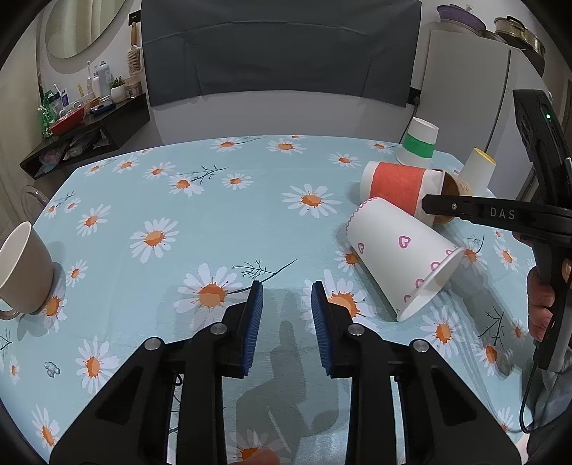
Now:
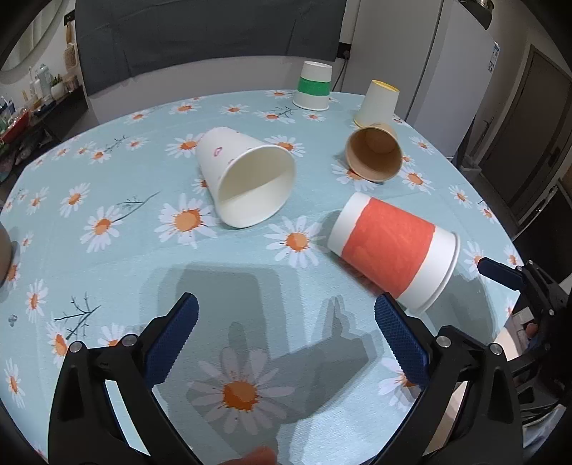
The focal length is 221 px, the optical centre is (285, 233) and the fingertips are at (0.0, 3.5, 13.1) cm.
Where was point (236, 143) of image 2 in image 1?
[421, 235]
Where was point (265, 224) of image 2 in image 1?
[418, 315]
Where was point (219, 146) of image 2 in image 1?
[403, 235]
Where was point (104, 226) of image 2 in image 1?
[215, 296]
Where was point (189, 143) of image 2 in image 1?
[311, 197]
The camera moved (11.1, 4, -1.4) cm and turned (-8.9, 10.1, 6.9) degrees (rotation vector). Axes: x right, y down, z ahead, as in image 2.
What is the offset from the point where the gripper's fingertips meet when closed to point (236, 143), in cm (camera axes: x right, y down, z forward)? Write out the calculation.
Match in image 1: (421, 235)
Lens distortion: too large to triangulate
Depth by eye ≈ 16.0 cm
Right of the camera ≈ -3.8 cm
Down from the camera ≈ -7.0 cm
From the fingertips = (right, down, depth) - fingertips = (-3.8, -7.0, 16.0) - (0.0, 3.5, 13.1) = (-3.8, -10.5, 2.9) cm
Between the fingers? no
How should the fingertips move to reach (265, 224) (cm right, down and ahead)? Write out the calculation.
Match in image 1: (418, 315)
Lens distortion: too large to triangulate
Depth by eye ≈ 19.9 cm
Right of the camera = (x - centre x) · depth / focal length = (265 - 285) · 19.9 / 221 = -1.8 cm
Down from the camera = (y - centre y) · depth / focal length = (224 - 233) · 19.9 / 221 = -0.8 cm
From the fingertips = (right, down, depth) - fingertips = (-1.8, -0.8, 19.9) - (0.0, 3.5, 13.1) = (-1.8, -4.3, 6.8) cm
Between the fingers? no
